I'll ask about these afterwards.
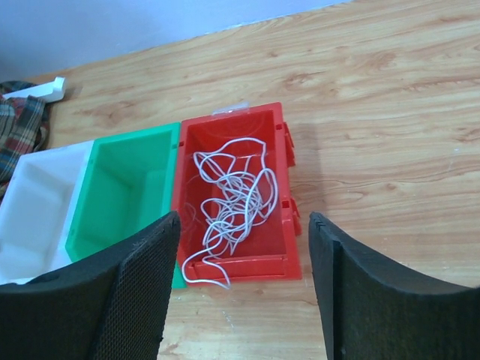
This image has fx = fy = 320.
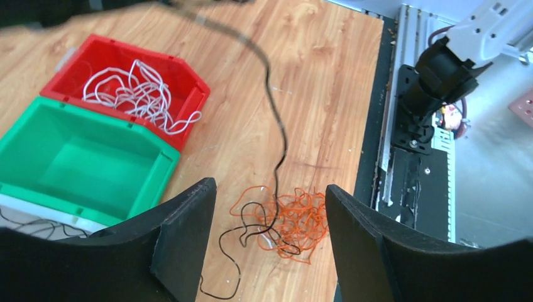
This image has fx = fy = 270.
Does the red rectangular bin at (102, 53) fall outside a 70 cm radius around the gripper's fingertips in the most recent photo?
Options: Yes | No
No
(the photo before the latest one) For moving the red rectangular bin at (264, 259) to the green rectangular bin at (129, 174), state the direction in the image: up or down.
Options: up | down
up
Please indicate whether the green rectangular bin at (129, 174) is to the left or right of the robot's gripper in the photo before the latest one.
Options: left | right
left
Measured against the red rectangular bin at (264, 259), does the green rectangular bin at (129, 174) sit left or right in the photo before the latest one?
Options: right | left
left
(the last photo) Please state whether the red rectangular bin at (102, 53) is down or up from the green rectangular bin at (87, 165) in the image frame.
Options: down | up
up
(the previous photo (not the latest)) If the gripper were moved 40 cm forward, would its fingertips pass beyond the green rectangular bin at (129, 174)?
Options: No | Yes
Yes
